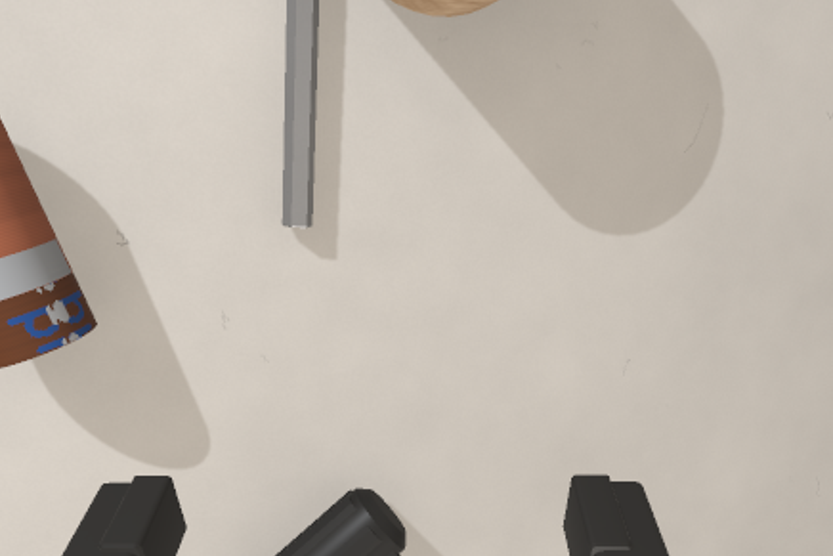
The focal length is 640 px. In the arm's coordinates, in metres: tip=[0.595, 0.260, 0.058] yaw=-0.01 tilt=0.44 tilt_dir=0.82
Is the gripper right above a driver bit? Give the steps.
Driver bit: at (300, 52)
Spot straight below the gripper: (319, 386)
Offset right in the image ≈ -0.003 m
Offset up in the image ≈ 0.089 m
Image right, in the arm's axes = (cos(yaw), sin(yaw)) = (cos(-0.01), sin(-0.01)) = (1.000, -0.010)
Image up, in the arm's axes = (-sin(yaw), cos(yaw)) = (0.010, 1.000)
Move = offset right × image right + offset up × image up = -0.003 × (1.000, -0.010) + 0.089 × (0.010, 1.000) = (-0.002, 0.089) m
Goal = tip + move = (0.595, 0.260) + (-0.002, 0.089) = (0.593, 0.349) m
Distance to move = √((-0.002)² + 0.089²) = 0.089 m
Lined up (within 0.02 m)? 0.089 ≥ 0.02, so no
